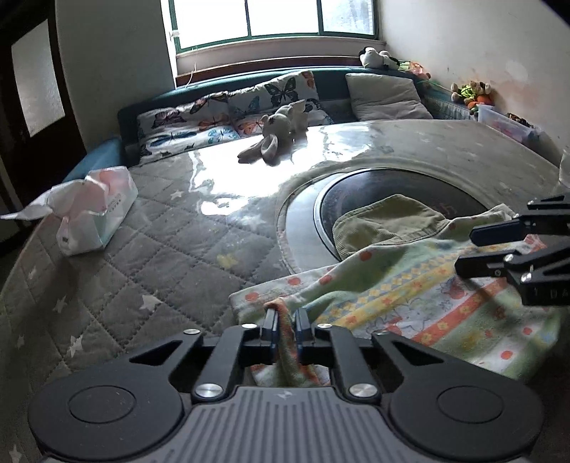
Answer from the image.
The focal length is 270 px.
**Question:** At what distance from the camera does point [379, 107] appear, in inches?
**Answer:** 60.9 inches

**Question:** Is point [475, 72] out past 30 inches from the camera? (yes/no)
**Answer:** yes

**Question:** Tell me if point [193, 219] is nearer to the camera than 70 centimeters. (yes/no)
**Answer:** yes

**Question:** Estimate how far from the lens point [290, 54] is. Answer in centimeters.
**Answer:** 190.3 centimeters

